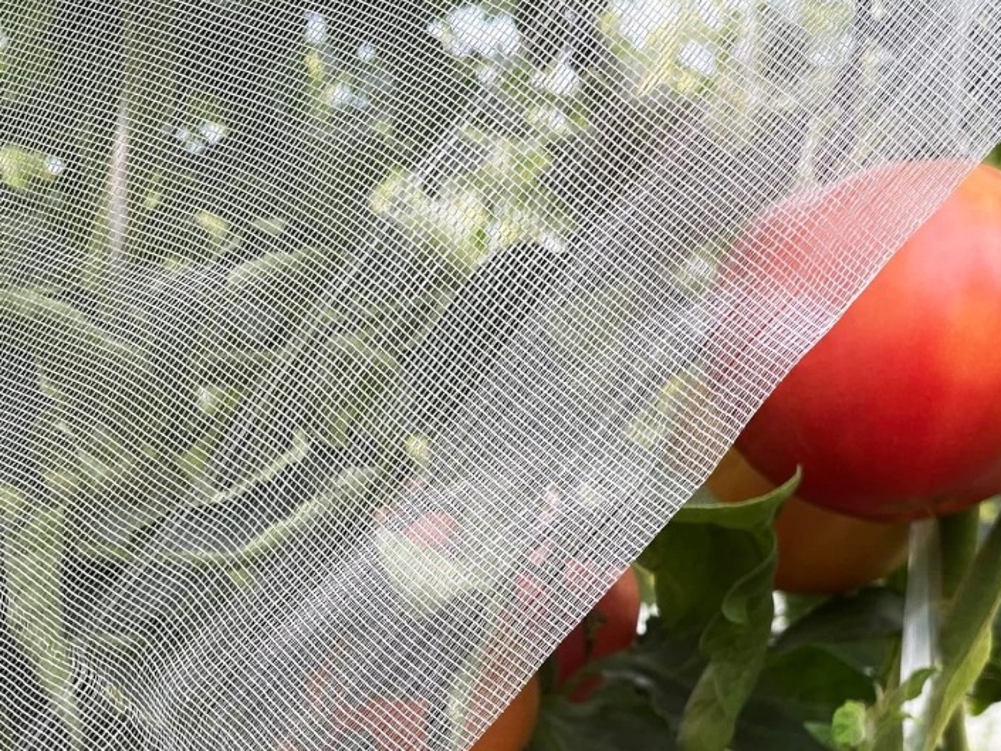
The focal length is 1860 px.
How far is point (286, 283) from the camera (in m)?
0.350
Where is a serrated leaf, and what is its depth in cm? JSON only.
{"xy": [740, 510], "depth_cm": 36.5}
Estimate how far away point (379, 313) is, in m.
0.344
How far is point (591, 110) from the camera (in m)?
0.347
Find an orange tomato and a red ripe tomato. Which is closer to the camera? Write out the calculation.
Orange tomato: at (815, 537), depth ≈ 43.5 cm
Red ripe tomato: at (936, 345), depth ≈ 36.3 cm
Depths: 36.3 < 43.5
Answer: red ripe tomato
